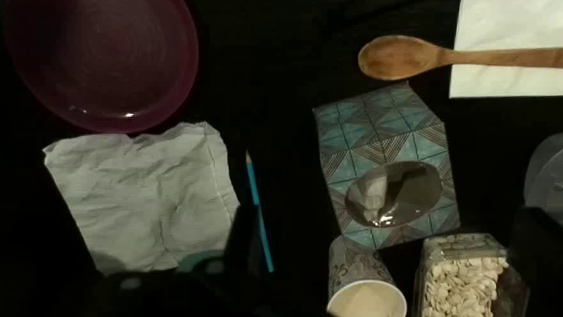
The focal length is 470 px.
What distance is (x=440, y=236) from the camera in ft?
1.970

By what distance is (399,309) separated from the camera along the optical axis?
0.517m

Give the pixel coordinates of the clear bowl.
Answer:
[514,301]

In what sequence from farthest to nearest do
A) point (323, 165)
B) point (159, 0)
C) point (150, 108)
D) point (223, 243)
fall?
point (223, 243), point (150, 108), point (159, 0), point (323, 165)

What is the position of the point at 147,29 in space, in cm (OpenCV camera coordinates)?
(-13.6, -13.1, 48.5)

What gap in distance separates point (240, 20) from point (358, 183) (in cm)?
20.5

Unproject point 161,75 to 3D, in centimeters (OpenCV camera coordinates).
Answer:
(-12.7, -8.8, 50.5)

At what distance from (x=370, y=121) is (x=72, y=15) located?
31.3cm

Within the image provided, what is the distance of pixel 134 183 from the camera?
0.559 m

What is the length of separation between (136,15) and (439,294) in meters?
0.490

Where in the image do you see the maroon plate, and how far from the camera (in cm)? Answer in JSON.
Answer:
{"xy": [103, 39], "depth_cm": 48.9}

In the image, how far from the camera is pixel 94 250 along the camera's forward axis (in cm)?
59.8

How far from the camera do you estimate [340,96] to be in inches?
20.43

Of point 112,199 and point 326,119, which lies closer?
point 326,119

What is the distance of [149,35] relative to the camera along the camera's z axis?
1.599 ft

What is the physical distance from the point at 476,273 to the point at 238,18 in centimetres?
42.5

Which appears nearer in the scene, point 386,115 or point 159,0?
point 386,115

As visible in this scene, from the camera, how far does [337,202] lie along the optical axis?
42.7cm

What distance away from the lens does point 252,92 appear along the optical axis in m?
0.517
